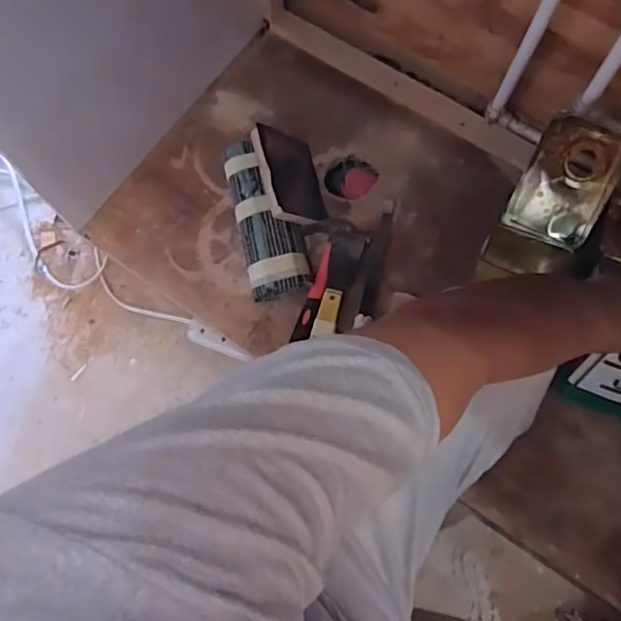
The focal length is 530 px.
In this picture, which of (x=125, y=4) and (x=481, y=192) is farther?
(x=481, y=192)

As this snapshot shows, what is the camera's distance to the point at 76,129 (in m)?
0.712

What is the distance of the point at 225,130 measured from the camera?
0.886 meters

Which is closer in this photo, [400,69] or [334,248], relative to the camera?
[334,248]

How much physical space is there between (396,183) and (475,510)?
50.7 cm

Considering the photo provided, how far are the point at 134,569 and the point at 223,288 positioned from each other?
2.221 ft

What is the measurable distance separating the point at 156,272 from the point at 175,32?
13.57 inches

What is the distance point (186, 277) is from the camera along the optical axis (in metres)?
0.804

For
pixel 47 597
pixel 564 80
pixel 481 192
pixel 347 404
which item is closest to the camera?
pixel 47 597

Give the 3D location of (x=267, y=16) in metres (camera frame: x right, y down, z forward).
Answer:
(-0.074, -0.502, 0.906)

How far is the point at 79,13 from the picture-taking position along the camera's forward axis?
0.629m

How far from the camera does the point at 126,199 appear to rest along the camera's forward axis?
833 millimetres

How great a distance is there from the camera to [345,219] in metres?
0.846

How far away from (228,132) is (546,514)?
0.747 meters

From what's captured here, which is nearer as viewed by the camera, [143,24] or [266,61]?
[143,24]

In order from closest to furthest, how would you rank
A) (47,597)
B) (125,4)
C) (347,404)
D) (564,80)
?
1. (47,597)
2. (347,404)
3. (125,4)
4. (564,80)

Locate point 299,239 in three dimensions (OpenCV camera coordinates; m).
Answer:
(-0.016, -0.106, 0.795)

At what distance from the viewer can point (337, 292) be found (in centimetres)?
78.1

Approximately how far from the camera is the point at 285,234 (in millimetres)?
777

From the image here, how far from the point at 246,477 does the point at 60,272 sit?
0.831m

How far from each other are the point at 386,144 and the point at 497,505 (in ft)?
1.879

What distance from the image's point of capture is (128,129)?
0.779m

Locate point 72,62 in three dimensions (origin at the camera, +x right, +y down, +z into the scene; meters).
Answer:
(-0.294, -0.307, 0.654)
